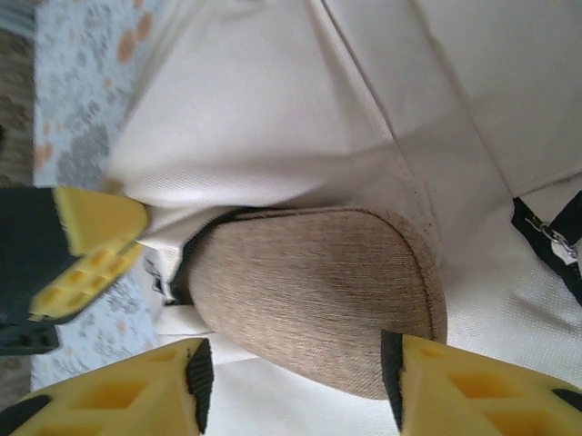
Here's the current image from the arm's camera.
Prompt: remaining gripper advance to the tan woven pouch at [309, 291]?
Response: 1.5 inches.

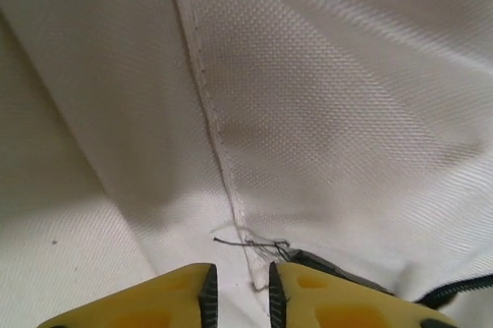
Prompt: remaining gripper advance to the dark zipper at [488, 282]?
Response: 1.4 inches.

